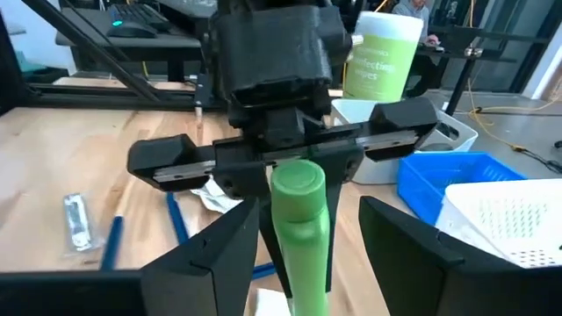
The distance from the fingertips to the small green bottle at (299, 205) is 0.7 cm.
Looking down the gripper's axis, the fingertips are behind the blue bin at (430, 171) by 27.3 cm.
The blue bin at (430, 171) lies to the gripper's right.
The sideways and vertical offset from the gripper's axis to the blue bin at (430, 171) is 19.3 cm right and 10.3 cm down.
